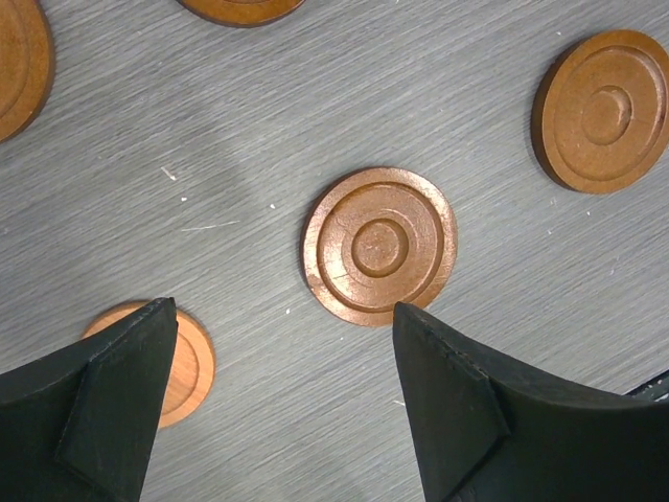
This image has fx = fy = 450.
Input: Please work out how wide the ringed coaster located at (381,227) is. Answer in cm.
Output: roughly 10.9 centimetres
